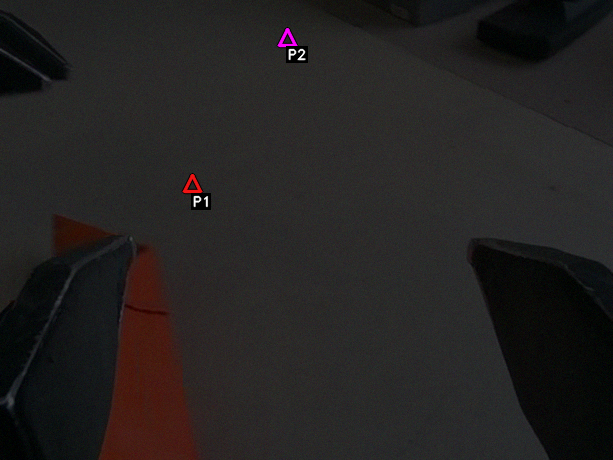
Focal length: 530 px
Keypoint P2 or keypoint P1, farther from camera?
Keypoint P2

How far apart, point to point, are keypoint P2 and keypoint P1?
17.5 centimeters

